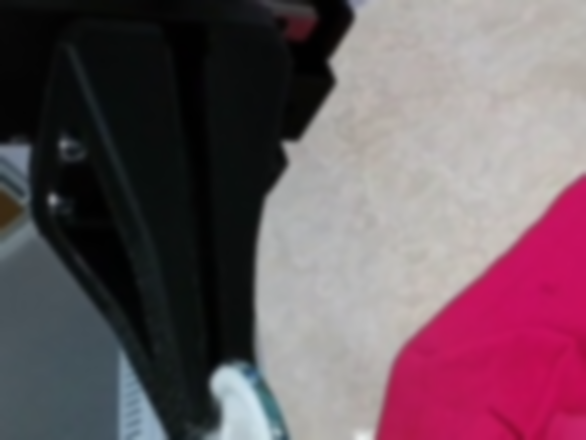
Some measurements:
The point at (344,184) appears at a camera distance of 56 cm.
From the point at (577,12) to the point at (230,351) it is 53 cm.
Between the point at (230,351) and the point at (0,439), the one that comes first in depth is the point at (230,351).
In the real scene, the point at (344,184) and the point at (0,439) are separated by 45 cm, point to point.
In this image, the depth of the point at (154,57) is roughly 12 cm.
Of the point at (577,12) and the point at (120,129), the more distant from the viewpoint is the point at (577,12).
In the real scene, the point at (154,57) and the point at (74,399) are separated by 55 cm, point to point.
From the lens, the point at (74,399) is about 59 cm away.
